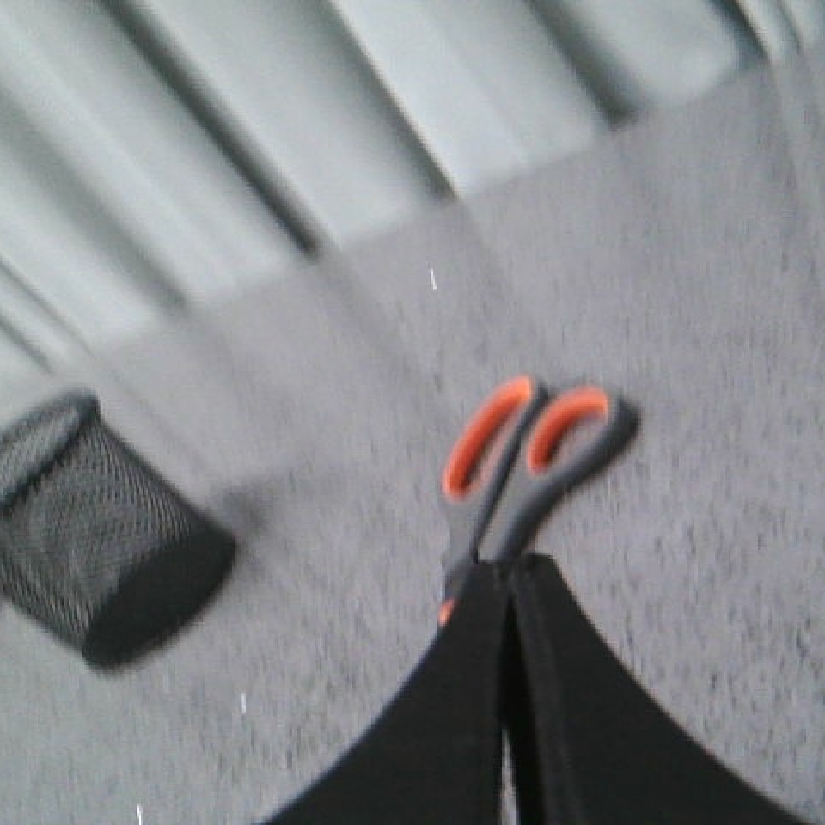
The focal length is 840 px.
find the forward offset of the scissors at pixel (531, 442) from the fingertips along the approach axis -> Approximately 200 mm.
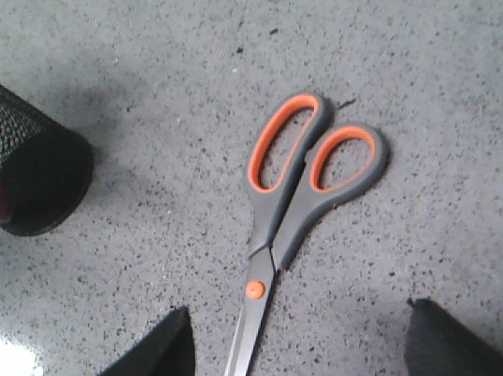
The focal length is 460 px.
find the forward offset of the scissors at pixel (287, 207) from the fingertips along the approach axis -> Approximately 143 mm.
